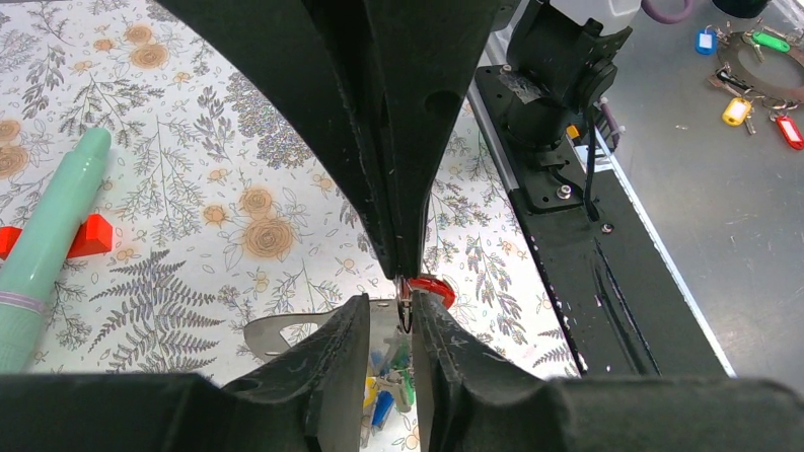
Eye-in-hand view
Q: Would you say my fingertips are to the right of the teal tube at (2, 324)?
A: yes
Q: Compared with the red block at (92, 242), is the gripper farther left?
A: no
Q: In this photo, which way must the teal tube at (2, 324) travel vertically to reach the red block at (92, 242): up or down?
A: up
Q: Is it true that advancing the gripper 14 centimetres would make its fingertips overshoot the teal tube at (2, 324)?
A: yes
